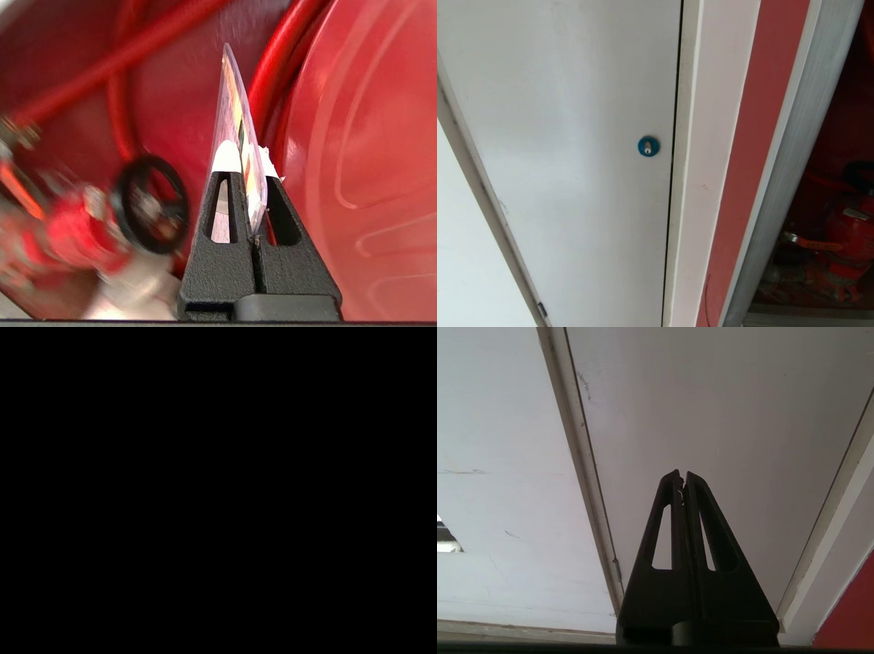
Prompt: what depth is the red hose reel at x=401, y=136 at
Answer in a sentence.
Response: It's roughly 18.7 cm from the lens.

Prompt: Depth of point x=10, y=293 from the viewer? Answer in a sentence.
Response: The depth is 40.7 cm.

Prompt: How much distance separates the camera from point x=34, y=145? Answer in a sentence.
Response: It's 32.7 cm away.

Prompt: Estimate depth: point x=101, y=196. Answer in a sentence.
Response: It's about 34.2 cm away.

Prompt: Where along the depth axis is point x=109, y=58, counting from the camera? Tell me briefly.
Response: Roughly 27.4 cm from the viewpoint.

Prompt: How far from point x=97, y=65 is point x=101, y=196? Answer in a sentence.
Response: It's about 14.9 cm.

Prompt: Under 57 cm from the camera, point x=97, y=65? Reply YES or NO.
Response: YES

